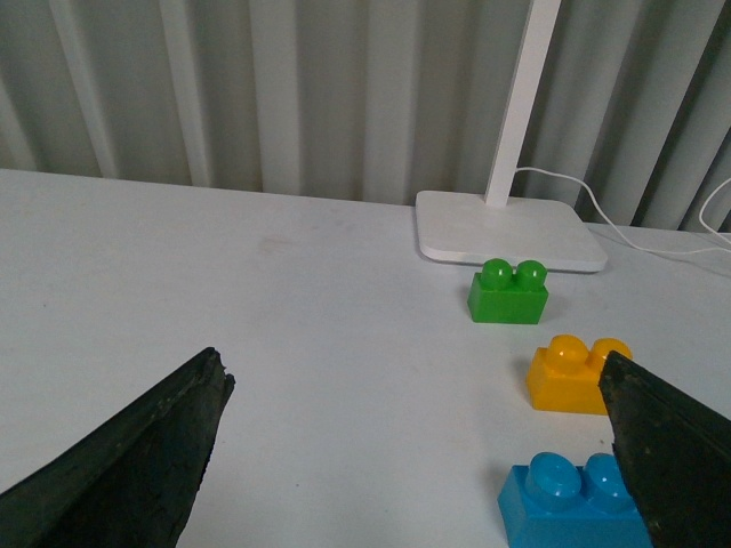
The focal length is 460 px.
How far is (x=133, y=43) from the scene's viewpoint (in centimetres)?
63.0

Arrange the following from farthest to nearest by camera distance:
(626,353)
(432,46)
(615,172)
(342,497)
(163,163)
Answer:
(163,163), (615,172), (432,46), (626,353), (342,497)

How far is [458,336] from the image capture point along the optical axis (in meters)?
0.425

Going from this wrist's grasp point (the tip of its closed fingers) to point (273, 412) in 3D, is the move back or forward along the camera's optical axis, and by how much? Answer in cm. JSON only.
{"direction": "forward", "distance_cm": 23.9}

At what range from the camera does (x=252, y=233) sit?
0.571 m

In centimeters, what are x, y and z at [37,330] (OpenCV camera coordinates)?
(-29.2, 4.4, 40.2)

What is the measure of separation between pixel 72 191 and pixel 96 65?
17.8cm

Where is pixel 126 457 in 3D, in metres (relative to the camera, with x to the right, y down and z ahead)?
(-0.035, 0.026, 0.066)

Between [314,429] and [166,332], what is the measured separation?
0.174m

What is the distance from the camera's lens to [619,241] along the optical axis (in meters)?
0.604

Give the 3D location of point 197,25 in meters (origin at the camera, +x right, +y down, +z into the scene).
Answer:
(-0.220, -0.334, 0.591)

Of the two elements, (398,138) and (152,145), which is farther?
(152,145)

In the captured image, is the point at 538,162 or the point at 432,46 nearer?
the point at 432,46

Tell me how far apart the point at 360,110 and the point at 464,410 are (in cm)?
46.5

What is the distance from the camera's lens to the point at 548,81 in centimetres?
60.4

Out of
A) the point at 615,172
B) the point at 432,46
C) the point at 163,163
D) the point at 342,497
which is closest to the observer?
the point at 342,497

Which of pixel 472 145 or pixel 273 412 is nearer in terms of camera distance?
pixel 273 412

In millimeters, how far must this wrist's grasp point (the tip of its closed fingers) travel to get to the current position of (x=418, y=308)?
358

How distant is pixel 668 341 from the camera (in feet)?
1.428

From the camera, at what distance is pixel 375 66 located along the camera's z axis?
1.963 feet

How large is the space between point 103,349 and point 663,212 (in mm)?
735

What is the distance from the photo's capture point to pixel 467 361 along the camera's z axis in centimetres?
39.7

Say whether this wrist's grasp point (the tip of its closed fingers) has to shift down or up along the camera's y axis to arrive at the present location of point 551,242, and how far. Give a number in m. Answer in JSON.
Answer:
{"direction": "up", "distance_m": 0.065}

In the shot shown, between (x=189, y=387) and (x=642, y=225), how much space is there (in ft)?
2.528

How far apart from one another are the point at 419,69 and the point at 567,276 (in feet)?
1.059

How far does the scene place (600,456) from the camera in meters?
0.254

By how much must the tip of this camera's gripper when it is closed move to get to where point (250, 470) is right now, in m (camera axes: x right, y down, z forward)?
(-0.086, 0.107, 0.198)
